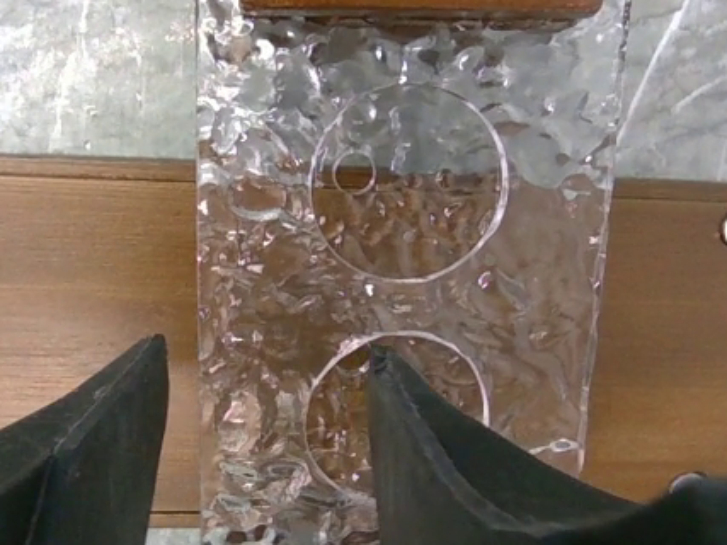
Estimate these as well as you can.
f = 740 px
Measured from the camera, the surface at (417, 201) is 13.4cm away.
The depth at the surface at (562, 283) is 14.0cm.
distance from the surface at (9, 482) to the surface at (145, 206) is roughly 11.6cm
The camera sees the surface at (9, 482) at a depth of 7.4cm.
